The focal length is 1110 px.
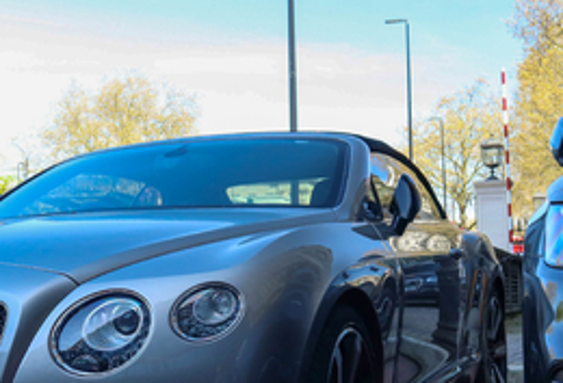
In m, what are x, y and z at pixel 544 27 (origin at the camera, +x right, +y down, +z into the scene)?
(7.53, -4.73, 33.98)

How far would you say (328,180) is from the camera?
4.31m

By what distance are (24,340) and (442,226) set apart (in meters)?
3.08

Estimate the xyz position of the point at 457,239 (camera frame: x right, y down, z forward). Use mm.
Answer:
(863, 240, 5675)

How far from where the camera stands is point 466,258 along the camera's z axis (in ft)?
18.7

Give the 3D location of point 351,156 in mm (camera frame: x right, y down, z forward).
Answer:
(274, -136, 4527)

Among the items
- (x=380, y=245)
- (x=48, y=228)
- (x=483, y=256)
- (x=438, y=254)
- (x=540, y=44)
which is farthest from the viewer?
(x=540, y=44)

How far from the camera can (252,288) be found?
3.08 m

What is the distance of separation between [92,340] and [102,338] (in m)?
0.03

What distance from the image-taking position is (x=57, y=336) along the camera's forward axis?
9.51ft

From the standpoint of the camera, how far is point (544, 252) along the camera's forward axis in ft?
9.09

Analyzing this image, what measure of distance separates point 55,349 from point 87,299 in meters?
0.17

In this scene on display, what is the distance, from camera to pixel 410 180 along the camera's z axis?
4.93 m

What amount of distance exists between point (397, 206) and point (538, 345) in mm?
1834

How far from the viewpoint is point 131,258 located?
3114 mm

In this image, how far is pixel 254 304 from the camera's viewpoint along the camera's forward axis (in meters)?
3.07

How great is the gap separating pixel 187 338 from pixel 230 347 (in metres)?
0.12

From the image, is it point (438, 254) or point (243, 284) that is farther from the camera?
point (438, 254)

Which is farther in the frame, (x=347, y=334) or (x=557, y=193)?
(x=347, y=334)

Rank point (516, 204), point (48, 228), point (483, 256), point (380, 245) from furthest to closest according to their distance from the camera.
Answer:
point (516, 204) → point (483, 256) → point (380, 245) → point (48, 228)

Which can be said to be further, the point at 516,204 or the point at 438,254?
the point at 516,204

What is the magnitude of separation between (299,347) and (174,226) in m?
0.58

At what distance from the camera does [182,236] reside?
3.28 m
